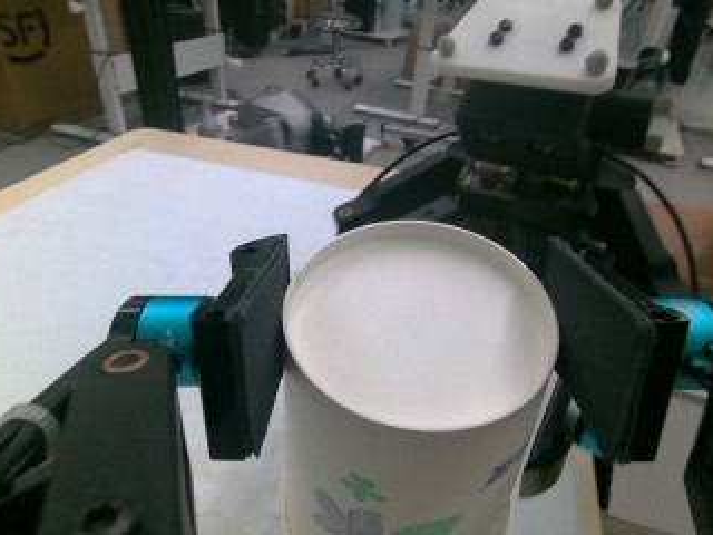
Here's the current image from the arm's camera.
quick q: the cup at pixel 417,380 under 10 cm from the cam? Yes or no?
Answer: yes
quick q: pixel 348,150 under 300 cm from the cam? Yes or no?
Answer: yes
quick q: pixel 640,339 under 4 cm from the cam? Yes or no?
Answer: no
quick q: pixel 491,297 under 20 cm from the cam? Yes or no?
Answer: yes
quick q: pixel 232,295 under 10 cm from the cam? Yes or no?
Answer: yes
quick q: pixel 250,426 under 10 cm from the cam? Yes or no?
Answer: yes
